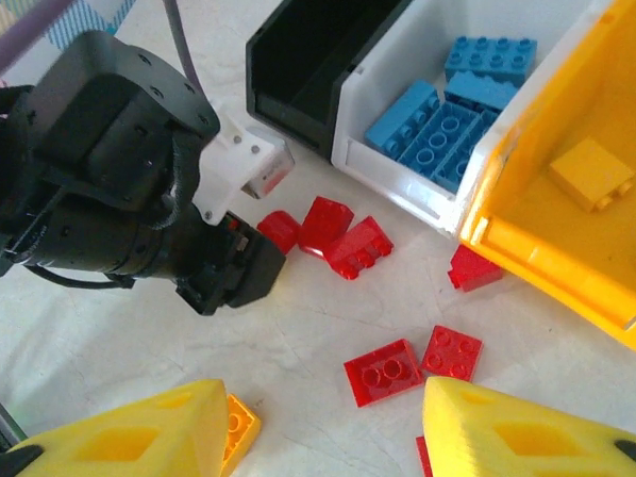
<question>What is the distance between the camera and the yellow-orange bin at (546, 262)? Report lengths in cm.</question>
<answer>24.4 cm</answer>
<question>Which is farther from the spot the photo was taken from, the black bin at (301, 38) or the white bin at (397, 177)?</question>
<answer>the black bin</answer>
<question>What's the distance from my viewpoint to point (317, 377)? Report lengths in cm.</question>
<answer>32.6 cm</answer>
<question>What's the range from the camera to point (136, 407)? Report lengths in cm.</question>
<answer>7.6 cm</answer>
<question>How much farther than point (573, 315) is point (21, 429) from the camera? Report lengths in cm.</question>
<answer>16.4 cm</answer>
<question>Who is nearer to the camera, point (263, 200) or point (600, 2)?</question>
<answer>point (600, 2)</answer>
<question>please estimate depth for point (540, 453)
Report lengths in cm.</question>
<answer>7.1 cm</answer>
